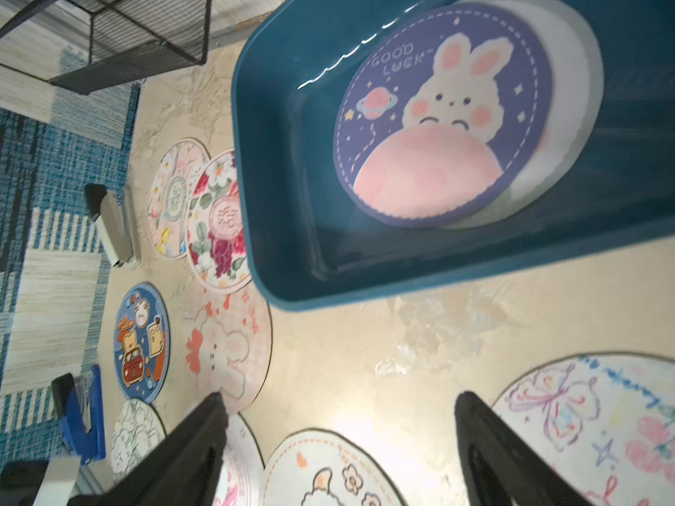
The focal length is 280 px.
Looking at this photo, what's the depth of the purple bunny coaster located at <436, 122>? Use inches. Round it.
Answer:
That's 9 in.
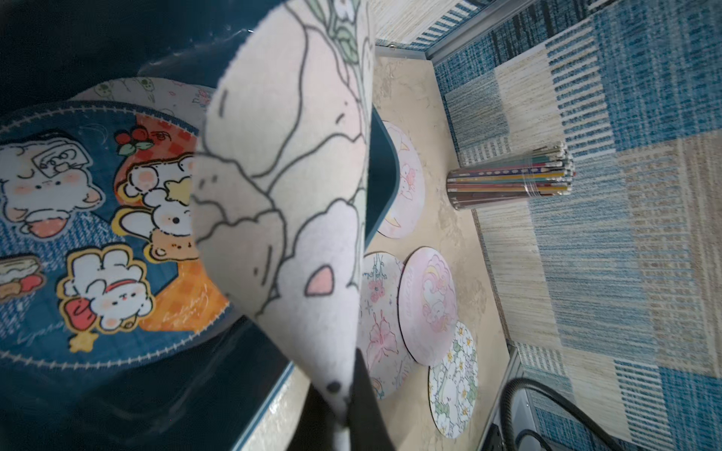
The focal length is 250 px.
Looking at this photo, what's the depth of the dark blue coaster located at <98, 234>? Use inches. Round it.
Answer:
That's 7 in.
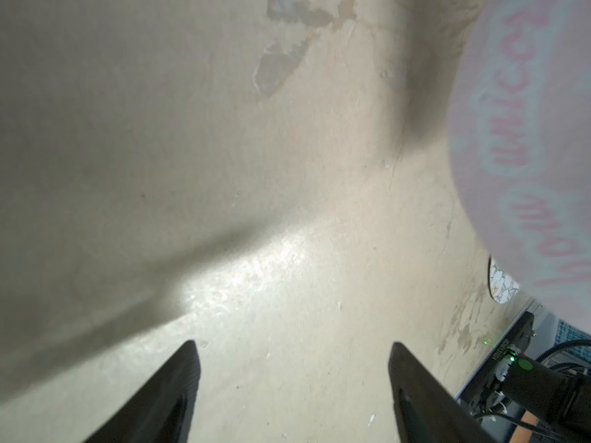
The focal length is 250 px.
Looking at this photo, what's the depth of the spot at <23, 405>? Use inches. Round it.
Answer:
That's 4 in.
